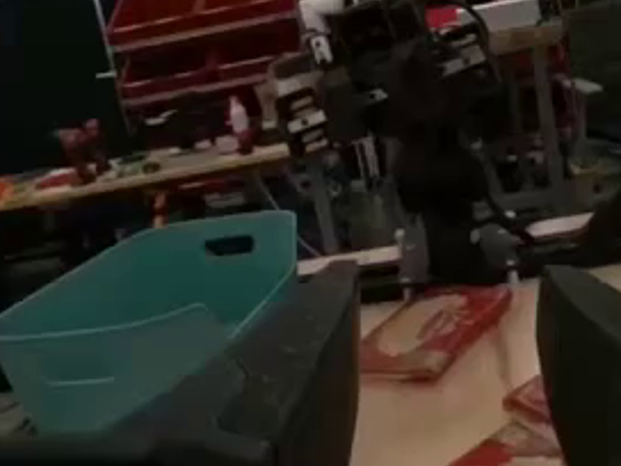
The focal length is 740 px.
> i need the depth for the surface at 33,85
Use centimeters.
About 400.3 cm.
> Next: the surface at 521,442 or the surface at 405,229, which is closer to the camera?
The surface at 521,442.
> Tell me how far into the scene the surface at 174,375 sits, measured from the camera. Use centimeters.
It's about 53.0 cm away.
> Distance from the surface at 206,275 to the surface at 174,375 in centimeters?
Around 26.1 cm.
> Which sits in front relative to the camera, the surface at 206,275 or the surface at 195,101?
Should be the surface at 206,275.
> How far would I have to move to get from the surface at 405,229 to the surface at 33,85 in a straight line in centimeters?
approx 364.4 cm
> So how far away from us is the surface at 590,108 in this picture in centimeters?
The surface at 590,108 sits about 302.8 cm away.
